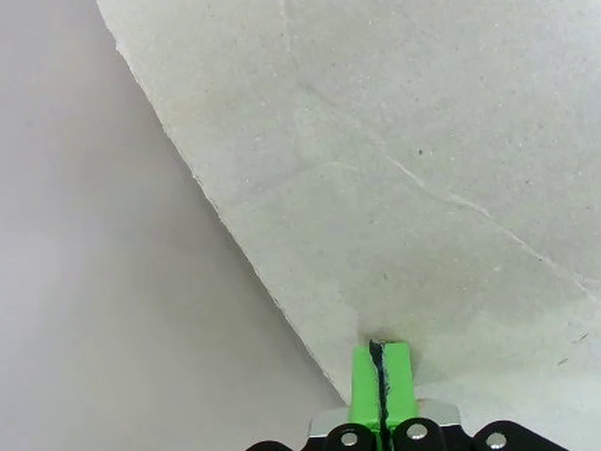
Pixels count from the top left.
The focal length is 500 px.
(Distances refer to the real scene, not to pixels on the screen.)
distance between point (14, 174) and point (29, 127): 0.023 metres
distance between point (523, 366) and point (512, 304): 0.024 metres
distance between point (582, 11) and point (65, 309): 0.235 metres
